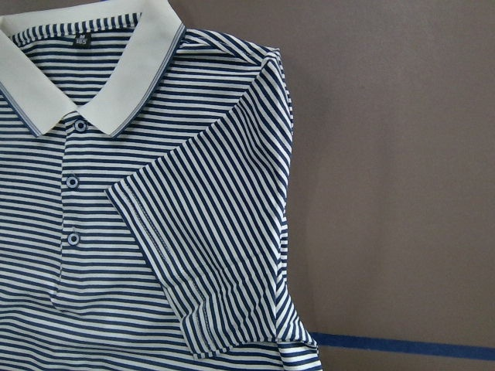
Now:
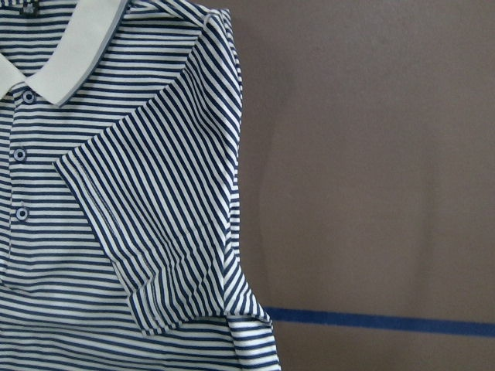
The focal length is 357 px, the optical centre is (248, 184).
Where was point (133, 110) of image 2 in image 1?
[184, 141]
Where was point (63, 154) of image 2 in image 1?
[115, 182]
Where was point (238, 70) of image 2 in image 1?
[290, 109]
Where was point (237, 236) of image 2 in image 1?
[285, 264]
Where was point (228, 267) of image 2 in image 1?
[280, 297]
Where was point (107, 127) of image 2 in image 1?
[159, 157]
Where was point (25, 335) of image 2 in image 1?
[76, 356]
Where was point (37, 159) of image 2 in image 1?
[89, 187]
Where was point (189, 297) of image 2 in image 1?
[241, 323]
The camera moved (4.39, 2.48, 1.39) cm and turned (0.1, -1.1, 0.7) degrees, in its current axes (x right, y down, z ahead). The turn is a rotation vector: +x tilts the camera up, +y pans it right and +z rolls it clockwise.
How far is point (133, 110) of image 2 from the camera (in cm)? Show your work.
Match in image 1: (184, 141)
Lens distortion: small
Without the rotation = (184, 141) rotated by (-0.1, 1.1, -0.7) degrees = (191, 143)
Parallax in x = 191 - 133 = 58 px
Pixels from centre = 191 - 248 = -57 px
Depth = (focal length * move right - pixels from centre * move ahead) / parallax = (357 * 4.39 - (-57) * 1.39) / 58 = (1567.23 - (-79.23)) / 58 = 1646.46 / 58 = 28.4 cm
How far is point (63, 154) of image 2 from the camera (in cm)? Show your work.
Match in image 1: (115, 182)
Lens distortion: small
Without the rotation = (115, 182) rotated by (-0.1, 1.1, -0.7) degrees = (123, 184)
Parallax in x = 123 - 63 = 60 px
Pixels from centre = 123 - 248 = -125 px
Depth = (focal length * move right - pixels from centre * move ahead) / parallax = (357 * 4.39 - (-125) * 1.39) / 60 = (1567.23 - (-173.75)) / 60 = 1740.98 / 60 = 29.0 cm
